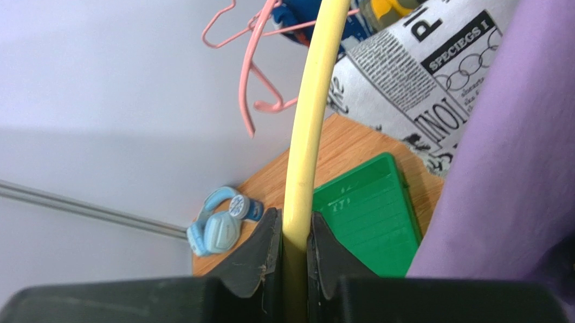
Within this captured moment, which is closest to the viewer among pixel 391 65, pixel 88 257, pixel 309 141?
pixel 309 141

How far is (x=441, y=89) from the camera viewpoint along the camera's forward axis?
297 mm

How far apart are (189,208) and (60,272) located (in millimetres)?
384

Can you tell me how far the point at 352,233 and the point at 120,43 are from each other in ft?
1.928

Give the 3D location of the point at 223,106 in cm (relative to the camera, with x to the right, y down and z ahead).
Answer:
(-14.9, -12.9, 82.9)

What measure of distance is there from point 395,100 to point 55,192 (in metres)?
0.994

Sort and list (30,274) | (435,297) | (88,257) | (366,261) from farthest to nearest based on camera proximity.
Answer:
1. (88,257)
2. (30,274)
3. (366,261)
4. (435,297)

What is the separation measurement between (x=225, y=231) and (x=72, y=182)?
1.413 ft

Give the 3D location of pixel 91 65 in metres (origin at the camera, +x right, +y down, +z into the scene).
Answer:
(-0.381, -0.188, 0.693)

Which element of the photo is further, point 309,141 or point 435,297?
point 309,141

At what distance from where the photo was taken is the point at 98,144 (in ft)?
2.812

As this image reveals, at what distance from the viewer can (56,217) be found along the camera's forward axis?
0.969 m

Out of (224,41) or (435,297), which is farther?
(224,41)

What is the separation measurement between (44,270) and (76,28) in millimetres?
616

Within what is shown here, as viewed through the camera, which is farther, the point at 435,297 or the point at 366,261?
the point at 366,261

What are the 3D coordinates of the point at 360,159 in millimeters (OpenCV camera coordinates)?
(164, -5, 783)

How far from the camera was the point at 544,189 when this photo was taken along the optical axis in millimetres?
189

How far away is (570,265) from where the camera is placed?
204 millimetres

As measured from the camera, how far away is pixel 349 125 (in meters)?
0.843

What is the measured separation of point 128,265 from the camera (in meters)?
1.043

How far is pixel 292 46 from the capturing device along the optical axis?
0.735 meters

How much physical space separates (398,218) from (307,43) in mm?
370

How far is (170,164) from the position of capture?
3.134 ft
